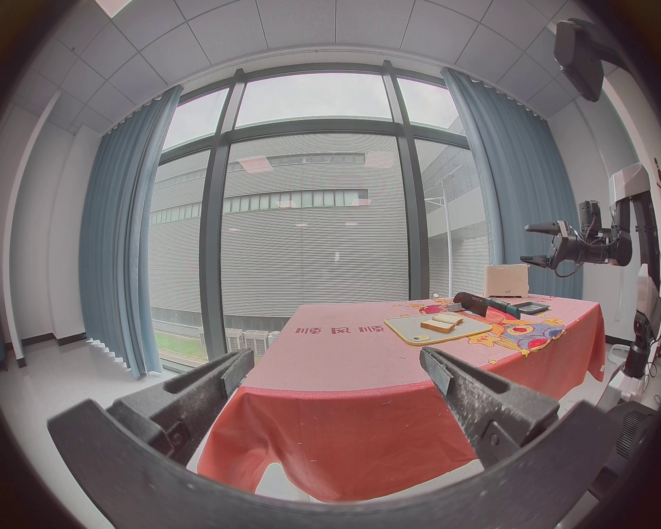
[request] Along the viewing direction, how far away is the point at 480,338?
Options: 0.699 meters | 0.318 meters | 1.537 meters
[reply] 0.318 meters
[request] Tell me the distance between the point at 480,338 and the point at 178,166.
Options: 2.060 meters | 3.792 meters
[reply] 2.060 meters
[request] The point at 424,182 is how far from the camera?
Options: 2.509 meters | 11.668 meters | 5.410 meters | 1.163 meters
[reply] 1.163 meters
[request] Which is further into the scene, the point at 263,370 or the point at 220,183?
Options: the point at 220,183 | the point at 263,370
[reply] the point at 220,183
[request] Compute the depth of the point at 178,166 in camera coordinates.
Options: 1.124 meters | 0.542 meters
[reply] 1.124 meters
[request] Based on this photo, what's the distance between the point at 263,370 and the point at 424,182?
Options: 2.139 meters | 1.429 meters
[reply] 1.429 meters
[request] Does the gap between the lens and the point at 474,179 exceed 0.53 meters?
Options: Yes | No
[reply] Yes
[request] From the viewpoint of this shot, is the point at 329,129 under 0.5 meters away?
Options: Yes | No
[reply] No
